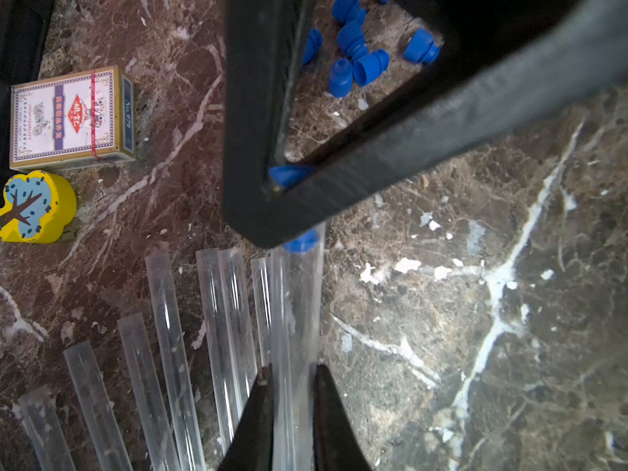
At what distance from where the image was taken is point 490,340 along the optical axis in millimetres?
168

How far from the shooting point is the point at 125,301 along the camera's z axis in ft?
0.584

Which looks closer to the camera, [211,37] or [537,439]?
[537,439]

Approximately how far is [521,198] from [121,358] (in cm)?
28.0

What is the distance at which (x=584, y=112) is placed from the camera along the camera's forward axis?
0.568ft

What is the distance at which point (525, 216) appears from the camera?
6.74 inches

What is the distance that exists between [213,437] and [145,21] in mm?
288

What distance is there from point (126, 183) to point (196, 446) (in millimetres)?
178

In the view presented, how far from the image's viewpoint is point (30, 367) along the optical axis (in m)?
0.178

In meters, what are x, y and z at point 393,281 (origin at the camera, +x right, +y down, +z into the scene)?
(0.049, 0.027, 0.172)

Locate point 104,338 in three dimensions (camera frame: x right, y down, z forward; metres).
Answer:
(-0.151, 0.069, 0.177)

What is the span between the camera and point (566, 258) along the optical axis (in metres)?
0.169

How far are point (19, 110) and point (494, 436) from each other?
37.2 centimetres

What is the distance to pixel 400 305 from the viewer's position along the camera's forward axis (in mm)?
171

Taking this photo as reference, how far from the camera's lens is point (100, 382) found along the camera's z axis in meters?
0.174

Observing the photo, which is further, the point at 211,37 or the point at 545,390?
the point at 211,37
